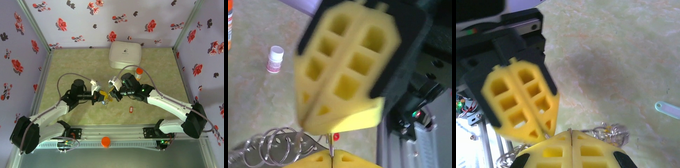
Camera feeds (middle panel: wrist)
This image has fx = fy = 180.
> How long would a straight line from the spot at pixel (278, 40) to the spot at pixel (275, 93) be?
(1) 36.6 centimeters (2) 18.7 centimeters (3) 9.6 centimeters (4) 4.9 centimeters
2
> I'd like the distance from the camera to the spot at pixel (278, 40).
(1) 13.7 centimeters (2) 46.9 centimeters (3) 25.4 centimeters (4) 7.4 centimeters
2
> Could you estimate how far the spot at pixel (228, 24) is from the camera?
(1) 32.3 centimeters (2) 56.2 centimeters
1
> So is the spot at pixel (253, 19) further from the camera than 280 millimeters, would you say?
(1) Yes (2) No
1
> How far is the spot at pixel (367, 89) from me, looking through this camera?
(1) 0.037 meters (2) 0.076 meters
2
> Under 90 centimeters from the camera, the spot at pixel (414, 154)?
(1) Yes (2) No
1
